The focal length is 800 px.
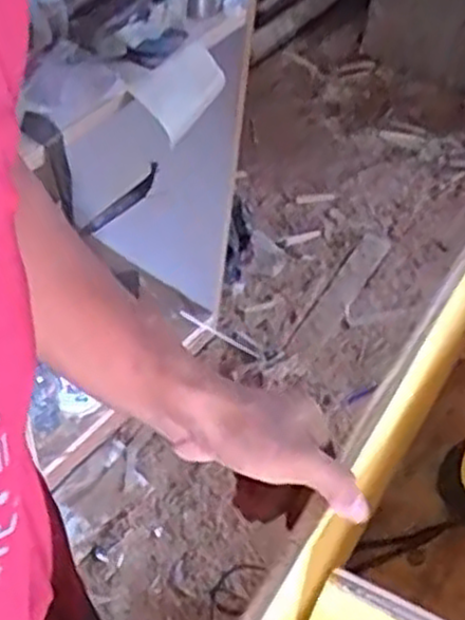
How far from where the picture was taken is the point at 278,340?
78.29 inches

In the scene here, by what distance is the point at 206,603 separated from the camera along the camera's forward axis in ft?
4.948

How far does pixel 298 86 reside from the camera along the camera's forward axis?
288.1 cm

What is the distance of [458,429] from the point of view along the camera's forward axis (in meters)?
0.838

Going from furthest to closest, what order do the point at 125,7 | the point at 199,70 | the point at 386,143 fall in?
the point at 386,143
the point at 199,70
the point at 125,7

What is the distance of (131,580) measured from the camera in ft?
5.098

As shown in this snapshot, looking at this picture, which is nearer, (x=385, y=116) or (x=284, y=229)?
(x=284, y=229)

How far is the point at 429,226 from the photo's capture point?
7.844 ft

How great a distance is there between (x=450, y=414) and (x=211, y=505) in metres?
0.906

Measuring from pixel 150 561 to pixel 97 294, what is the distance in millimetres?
1171

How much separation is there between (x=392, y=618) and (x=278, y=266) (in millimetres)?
1718

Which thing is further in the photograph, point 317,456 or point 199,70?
point 199,70

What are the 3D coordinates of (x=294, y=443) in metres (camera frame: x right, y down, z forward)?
(0.039, 0.085, 0.510)

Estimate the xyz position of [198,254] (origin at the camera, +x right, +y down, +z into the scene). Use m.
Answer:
(-0.070, -0.110, 1.624)

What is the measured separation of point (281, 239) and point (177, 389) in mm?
1782

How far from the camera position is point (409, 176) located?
2.627 m

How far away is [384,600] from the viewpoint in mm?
481

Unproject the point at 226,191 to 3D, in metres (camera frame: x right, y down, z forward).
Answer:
(-0.014, -0.232, 1.627)

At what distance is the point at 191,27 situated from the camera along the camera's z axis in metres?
1.299

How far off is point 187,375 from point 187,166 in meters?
1.046

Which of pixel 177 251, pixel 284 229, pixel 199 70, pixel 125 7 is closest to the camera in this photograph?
pixel 125 7

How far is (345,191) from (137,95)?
4.427 feet

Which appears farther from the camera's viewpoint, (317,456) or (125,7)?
(125,7)
